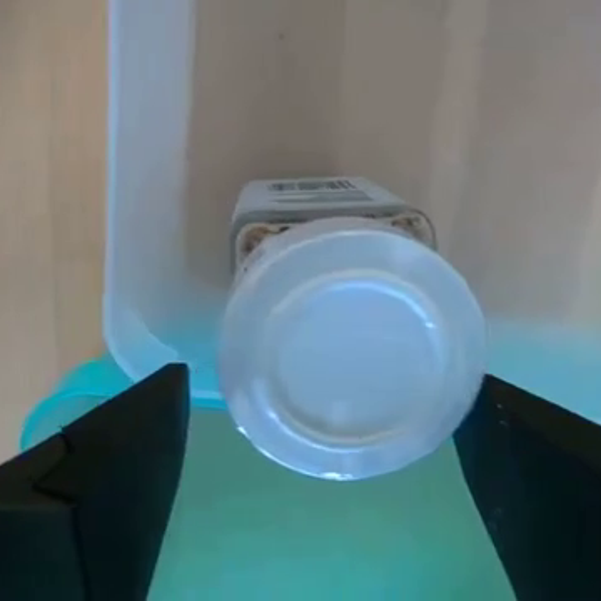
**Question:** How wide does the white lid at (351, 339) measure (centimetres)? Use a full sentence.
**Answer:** Edge to edge, the white lid at (351, 339) spans 4 cm.

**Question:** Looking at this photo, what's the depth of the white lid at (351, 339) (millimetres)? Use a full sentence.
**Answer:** The white lid at (351, 339) sits 87 mm from the camera.

